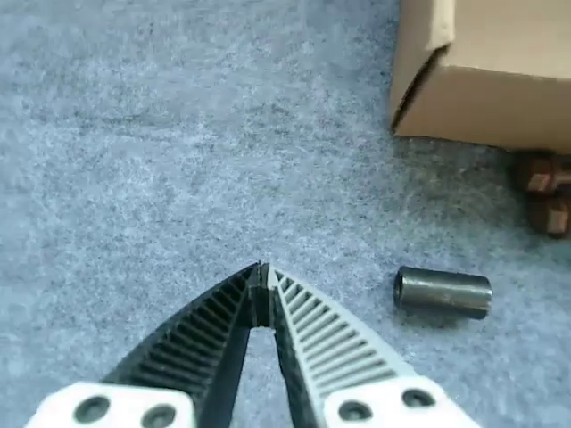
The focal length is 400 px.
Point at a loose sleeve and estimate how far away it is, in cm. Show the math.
Position in the image: (442, 292)
Endpoints: (439, 312), (446, 271)
Apparent span = √((446 - 439)² + (312 - 271)²) = 42 px
Physical span ≈ 1.6 cm
Depth = focal length × physical span / apparent span = 400 × 1.6 / 42 = 15.2 cm
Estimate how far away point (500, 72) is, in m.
0.119
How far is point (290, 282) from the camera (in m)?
0.119
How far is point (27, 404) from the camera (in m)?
0.175
